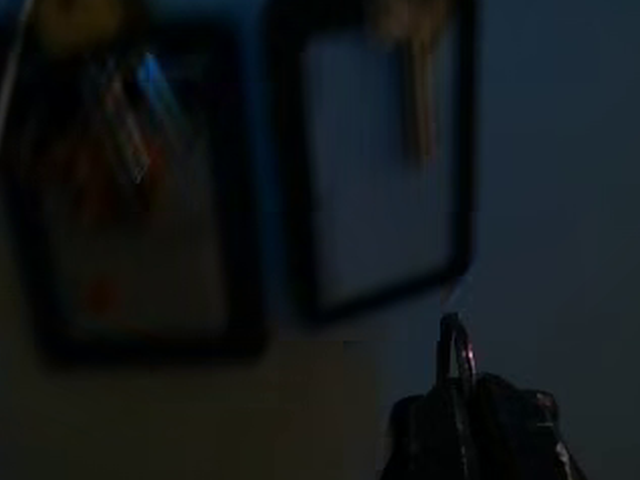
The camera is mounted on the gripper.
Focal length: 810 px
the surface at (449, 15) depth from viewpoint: 228 millimeters
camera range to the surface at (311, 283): 255 millimeters
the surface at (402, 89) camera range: 234 millimeters
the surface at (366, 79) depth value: 230 millimeters
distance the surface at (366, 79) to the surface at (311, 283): 65 millimeters
